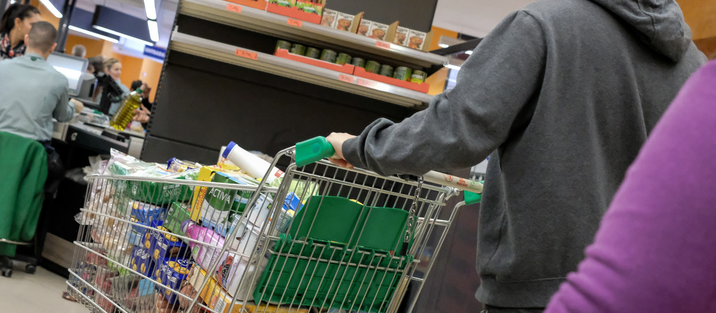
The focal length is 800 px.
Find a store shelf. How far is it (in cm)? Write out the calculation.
Location: (298, 71)
Opposite edges: (171, 39), (429, 101)
Apparent size = √((429 - 171)² + (101 - 39)²) = 265 px
Real size ≈ 113.9 cm
Distance from the camera = focal length × real size / apparent size = 800 × 113.9 / 265 = 343.8 cm
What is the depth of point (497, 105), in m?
1.655
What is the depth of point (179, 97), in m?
3.655
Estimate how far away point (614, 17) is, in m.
1.726
